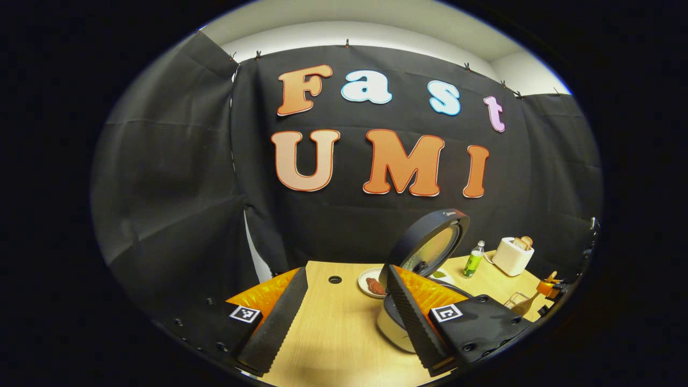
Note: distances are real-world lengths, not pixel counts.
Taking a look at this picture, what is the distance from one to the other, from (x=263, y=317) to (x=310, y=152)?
74.1 cm

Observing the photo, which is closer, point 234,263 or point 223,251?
point 223,251

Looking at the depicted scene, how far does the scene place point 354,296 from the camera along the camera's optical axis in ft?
1.803

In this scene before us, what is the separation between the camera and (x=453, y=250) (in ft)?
1.261

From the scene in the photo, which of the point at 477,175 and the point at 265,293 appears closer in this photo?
the point at 265,293

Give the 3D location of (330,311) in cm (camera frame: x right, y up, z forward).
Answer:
(-5.1, -44.6, 46.3)

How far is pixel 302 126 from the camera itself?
0.702 metres

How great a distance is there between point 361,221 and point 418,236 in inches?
20.97

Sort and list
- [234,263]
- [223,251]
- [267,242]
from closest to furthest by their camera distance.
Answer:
[223,251] < [234,263] < [267,242]

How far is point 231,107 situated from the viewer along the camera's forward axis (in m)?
0.656

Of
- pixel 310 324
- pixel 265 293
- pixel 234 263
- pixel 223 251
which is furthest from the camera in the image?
pixel 234 263

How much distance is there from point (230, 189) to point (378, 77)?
0.954 metres

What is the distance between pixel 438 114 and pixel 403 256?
2.512ft

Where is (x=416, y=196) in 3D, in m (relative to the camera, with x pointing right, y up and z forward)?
(0.333, -0.001, 0.747)

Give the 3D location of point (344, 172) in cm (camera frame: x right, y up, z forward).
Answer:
(-0.1, 11.8, 74.0)

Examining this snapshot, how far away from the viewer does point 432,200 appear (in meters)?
0.747

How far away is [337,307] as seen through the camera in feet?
1.604

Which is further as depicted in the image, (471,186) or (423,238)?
(471,186)

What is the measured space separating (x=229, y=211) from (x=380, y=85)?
992mm

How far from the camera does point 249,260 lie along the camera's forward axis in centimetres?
84.3

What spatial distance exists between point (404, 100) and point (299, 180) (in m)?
0.661

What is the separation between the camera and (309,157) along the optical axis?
0.739m

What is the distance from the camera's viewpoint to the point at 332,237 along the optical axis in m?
0.853
